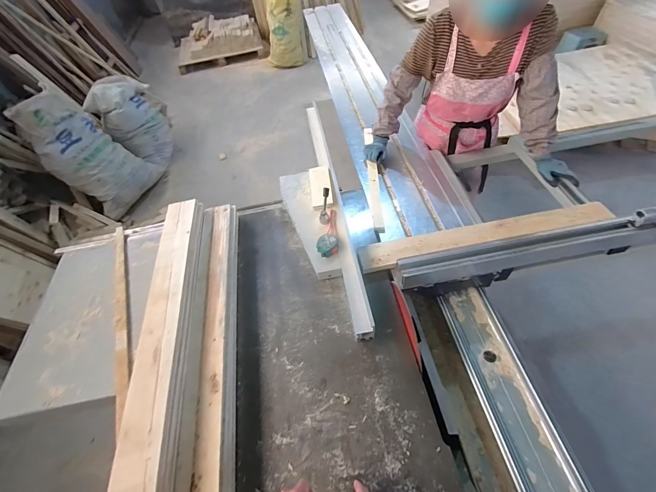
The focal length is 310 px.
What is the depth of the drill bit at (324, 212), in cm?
102.2
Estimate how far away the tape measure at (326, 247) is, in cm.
95.1
